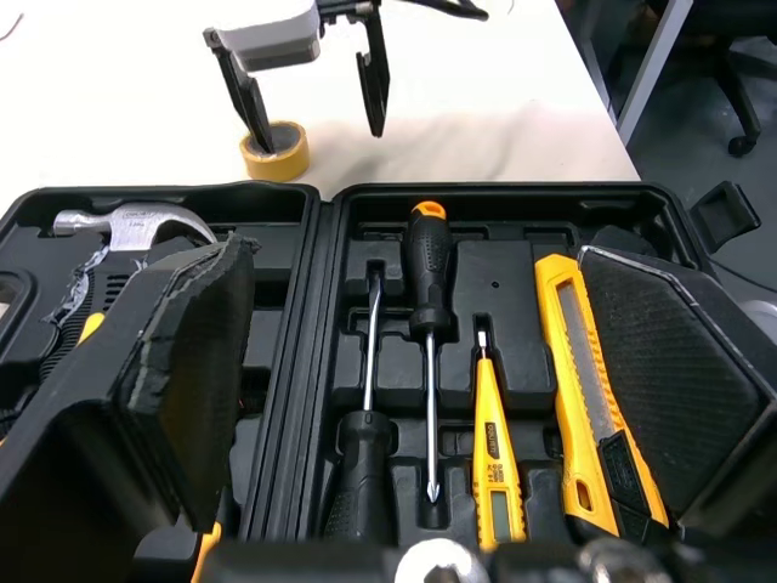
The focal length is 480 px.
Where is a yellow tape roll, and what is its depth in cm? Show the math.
Position in the image: (287, 164)
Opposite edges: (245, 163), (308, 142)
Size in the image = √((308 − 245)² + (163 − 142)²) = 66 px
True size ≈ 4.7 cm
Distance = focal length × true size / size in the image = 480 × 4.7 / 66 = 34.2 cm
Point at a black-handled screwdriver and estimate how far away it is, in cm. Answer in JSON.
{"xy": [427, 237], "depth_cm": 26.6}
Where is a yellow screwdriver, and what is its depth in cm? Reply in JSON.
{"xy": [494, 470], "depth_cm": 19.3}
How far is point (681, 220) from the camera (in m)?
0.26
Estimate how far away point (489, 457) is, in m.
0.20
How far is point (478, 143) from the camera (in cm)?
37.0
